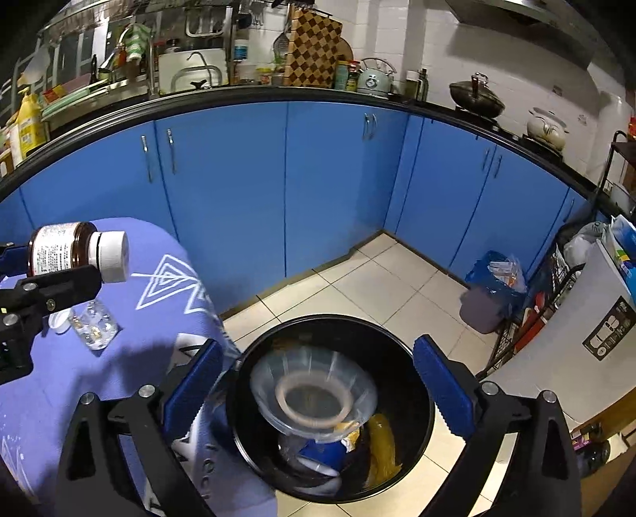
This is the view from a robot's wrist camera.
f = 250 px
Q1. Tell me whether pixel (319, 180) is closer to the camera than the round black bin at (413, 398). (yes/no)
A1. No

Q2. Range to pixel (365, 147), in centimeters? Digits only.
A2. 88

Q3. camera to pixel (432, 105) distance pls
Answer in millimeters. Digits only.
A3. 1209

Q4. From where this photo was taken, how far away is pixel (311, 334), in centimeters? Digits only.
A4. 30

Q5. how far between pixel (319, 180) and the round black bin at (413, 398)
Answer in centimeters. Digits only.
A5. 76

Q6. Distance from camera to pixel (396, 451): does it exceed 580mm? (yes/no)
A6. No

